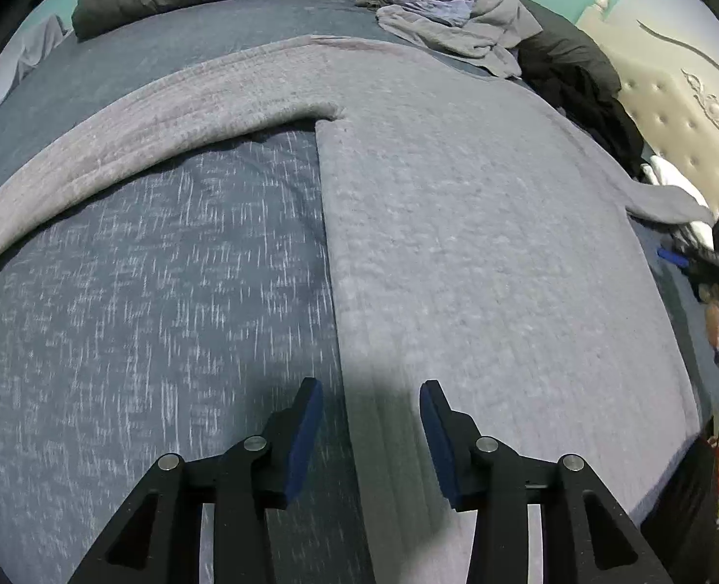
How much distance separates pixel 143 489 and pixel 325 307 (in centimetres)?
13.9

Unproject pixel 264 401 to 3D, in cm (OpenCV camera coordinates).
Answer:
(-5.1, 5.8, 14.8)

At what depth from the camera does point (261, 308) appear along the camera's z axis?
0.549 feet

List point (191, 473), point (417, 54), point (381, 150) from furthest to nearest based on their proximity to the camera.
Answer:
point (417, 54), point (381, 150), point (191, 473)

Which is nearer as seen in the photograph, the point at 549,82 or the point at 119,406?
the point at 119,406

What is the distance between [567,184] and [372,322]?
33.5 cm

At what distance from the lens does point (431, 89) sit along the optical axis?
0.30 m

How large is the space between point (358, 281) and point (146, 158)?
0.19 meters

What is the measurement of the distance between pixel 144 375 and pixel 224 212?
0.376 ft

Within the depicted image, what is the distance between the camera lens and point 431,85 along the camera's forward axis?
308 mm

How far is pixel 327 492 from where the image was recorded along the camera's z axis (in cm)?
13.4

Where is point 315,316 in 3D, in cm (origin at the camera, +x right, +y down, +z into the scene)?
(-2.6, 1.4, 17.4)

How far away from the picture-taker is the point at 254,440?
0.08 m

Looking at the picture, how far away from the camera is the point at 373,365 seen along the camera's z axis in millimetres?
162

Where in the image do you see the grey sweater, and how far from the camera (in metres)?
[467,247], 0.213 metres

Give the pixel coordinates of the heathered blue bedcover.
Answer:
(149, 291)

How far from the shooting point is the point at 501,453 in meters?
0.07

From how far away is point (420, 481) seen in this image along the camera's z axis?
0.14 meters
